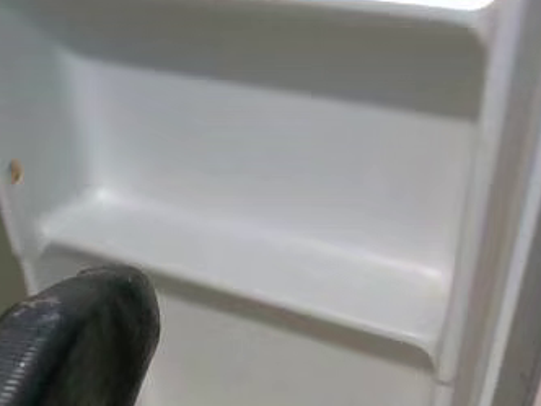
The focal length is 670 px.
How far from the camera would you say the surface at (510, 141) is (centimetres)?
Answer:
34.9 cm.
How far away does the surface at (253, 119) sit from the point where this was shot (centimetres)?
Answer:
45.3 cm.
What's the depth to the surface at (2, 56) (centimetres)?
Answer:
46.6 cm.
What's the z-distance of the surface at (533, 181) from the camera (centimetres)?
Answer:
36.4 cm.
